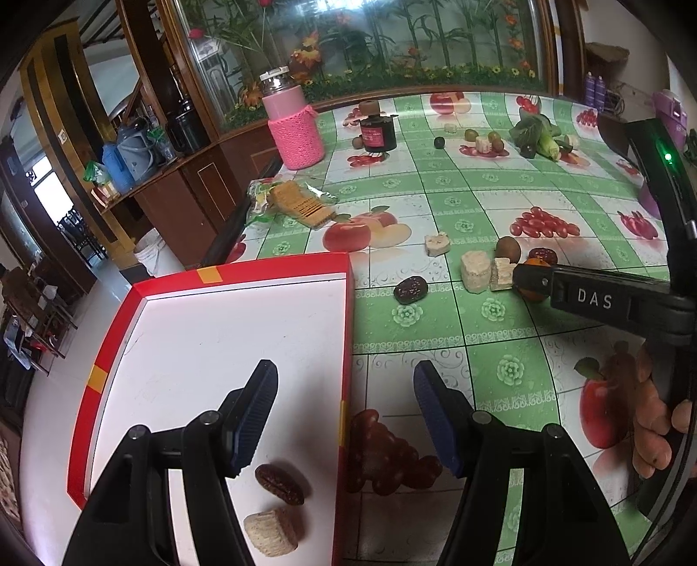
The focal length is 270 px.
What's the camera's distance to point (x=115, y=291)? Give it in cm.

around 187.8 cm

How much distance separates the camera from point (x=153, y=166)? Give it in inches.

around 41.2 in

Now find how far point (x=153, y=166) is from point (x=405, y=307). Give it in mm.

around 1540 mm

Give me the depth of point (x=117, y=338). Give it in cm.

around 20.8 cm

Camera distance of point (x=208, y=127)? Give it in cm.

around 103.2 cm

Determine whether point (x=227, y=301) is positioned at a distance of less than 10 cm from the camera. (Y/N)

N

